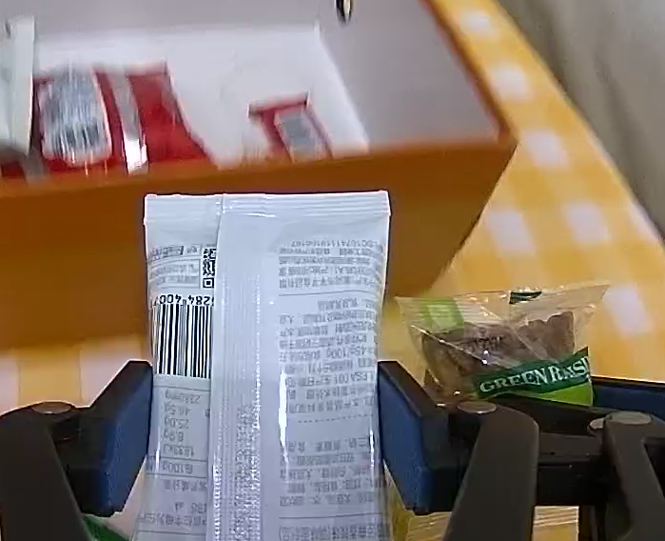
Does the point at (292, 30) lie farther from the camera than the point at (77, 292)? (yes/no)
Yes.
which is deeper the point at (277, 490) or the point at (171, 63)
Answer in a sentence.
Out of the point at (277, 490) and the point at (171, 63), the one further from the camera is the point at (171, 63).
what depth is the point at (71, 221) at
Measure in mm. Answer in a sentence.
The scene depth at the point at (71, 221) is 231 mm.
Estimate how far from the lens the point at (240, 229) is. Measure in mm. Answer in a sentence.
The point at (240, 229) is at a depth of 158 mm.
What's the depth of the point at (30, 117) in this frame, in mm? Answer in a sentence.
The point at (30, 117) has a depth from the camera of 317 mm.
How far from the point at (292, 30) is the point at (77, 292), in mm? Answer in a sentence.
The point at (77, 292) and the point at (292, 30) are 263 mm apart.
How long would a straight line from the point at (30, 117) to the point at (71, 221) be, in mm? Answer in a sentence.
The straight-line distance between the point at (30, 117) and the point at (71, 221) is 117 mm.
